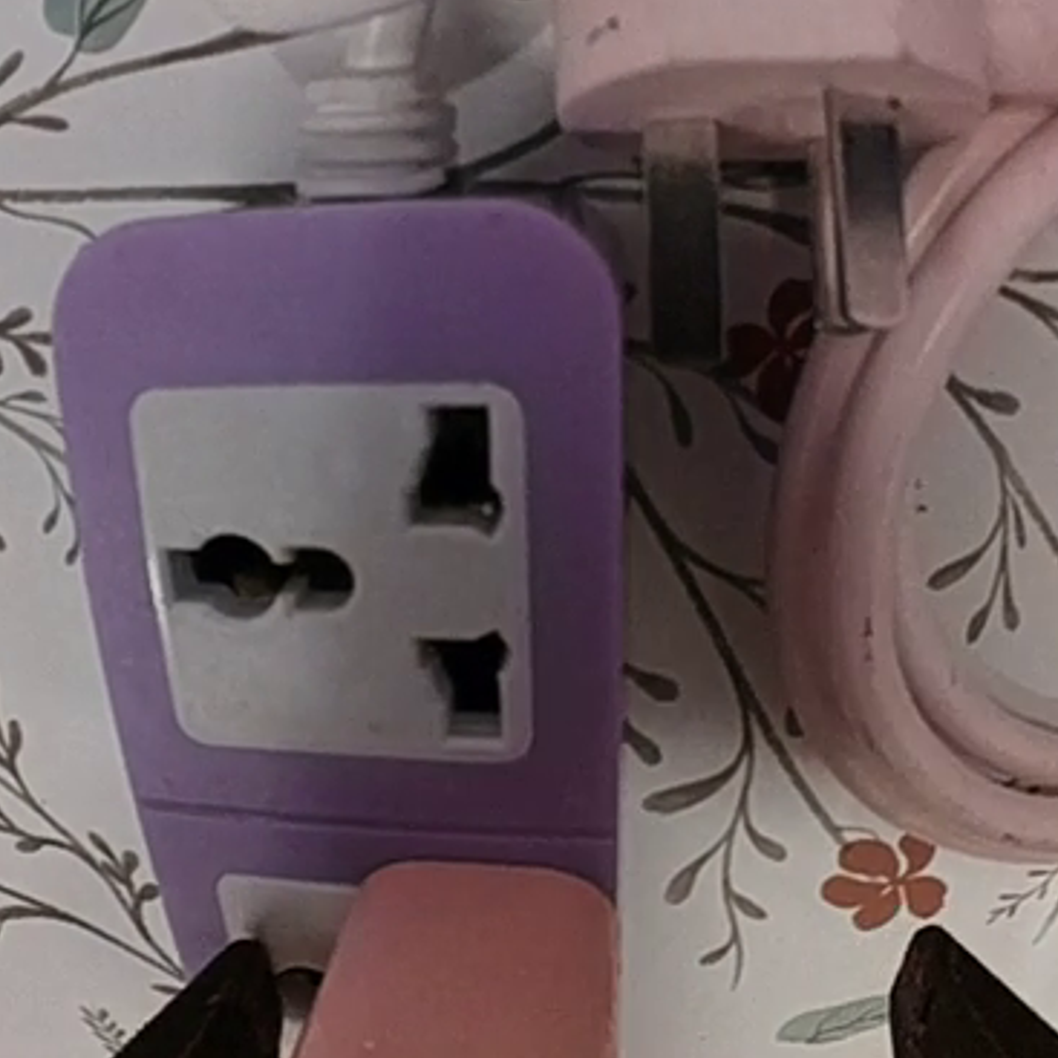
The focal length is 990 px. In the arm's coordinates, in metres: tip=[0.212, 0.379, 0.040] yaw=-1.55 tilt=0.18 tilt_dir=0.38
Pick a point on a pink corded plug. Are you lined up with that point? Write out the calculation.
Pink corded plug: at (759, 12)
Where the gripper would land: (598, 831)
Offset right in the image ~ 0.014 m
Offset up in the image ~ 0.091 m
Image right, in the arm's axes = (cos(yaw), sin(yaw)) = (cos(-1.55), sin(-1.55)) = (0.021, -1.000)
Image up, in the arm's axes = (-sin(yaw), cos(yaw)) = (1.000, 0.021)
Move = offset right * image right + offset up * image up = 0.014 * (0.021, -1.000) + 0.091 * (1.000, 0.021) = (0.091, -0.012) m
New position = tip + move = (0.212, 0.379) + (0.091, -0.012) = (0.303, 0.367) m
Length of the move = sqrt(0.091**2 + (-0.012)**2) = 0.092 m
Lined up (within 0.02 m)? 0.092 >= 0.02, so no
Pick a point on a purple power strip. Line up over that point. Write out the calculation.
Purple power strip: at (387, 289)
Where the gripper would land: (598, 831)
Offset right in the image ~ -0.014 m
Offset up in the image ~ 0.071 m
Image right, in the arm's axes = (cos(yaw), sin(yaw)) = (cos(-1.55), sin(-1.55)) = (0.021, -1.000)
Image up, in the arm's axes = (-sin(yaw), cos(yaw)) = (1.000, 0.021)
Move = offset right * image right + offset up * image up = -0.014 * (0.021, -1.000) + 0.071 * (1.000, 0.021) = (0.071, 0.015) m
New position = tip + move = (0.212, 0.379) + (0.071, 0.015) = (0.283, 0.394) m
Length of the move = sqrt(0.071**2 + 0.015**2) = 0.073 m
Lined up to begin with (within 0.02 m)? 0.073 >= 0.02, so no
